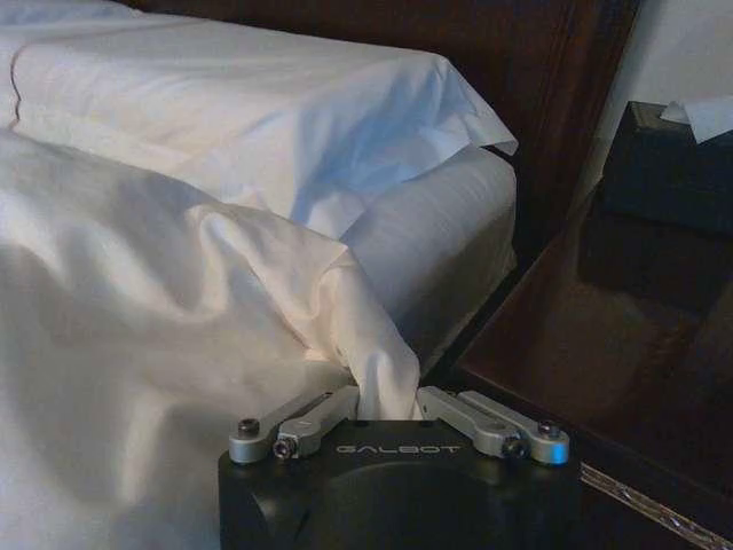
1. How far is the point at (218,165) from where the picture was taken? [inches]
Approximately 14.7 in.
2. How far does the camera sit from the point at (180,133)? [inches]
Its depth is about 15.6 in.
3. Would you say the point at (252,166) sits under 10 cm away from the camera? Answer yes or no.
no
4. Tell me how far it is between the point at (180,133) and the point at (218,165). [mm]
58 mm or so.
